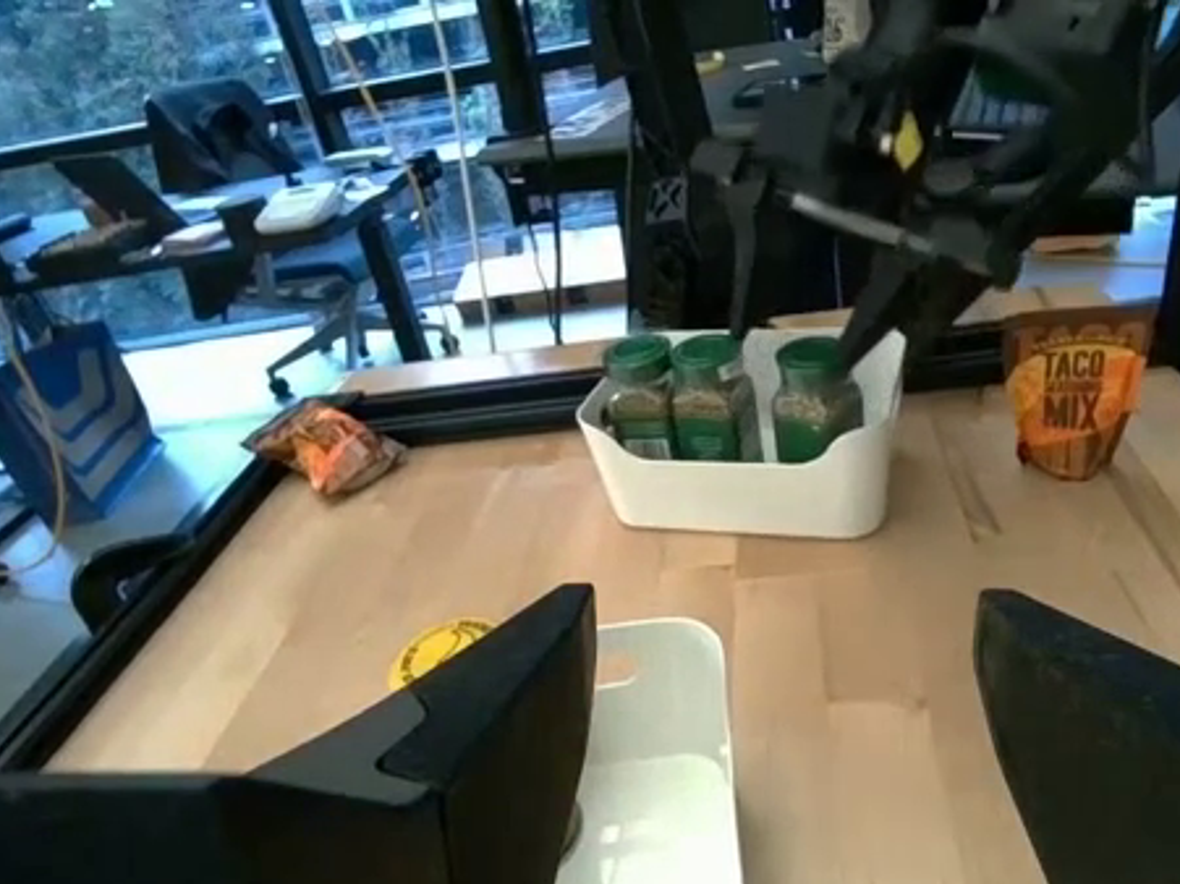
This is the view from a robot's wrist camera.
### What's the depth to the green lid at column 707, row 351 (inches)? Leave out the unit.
20

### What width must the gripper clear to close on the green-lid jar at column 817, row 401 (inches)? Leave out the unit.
2

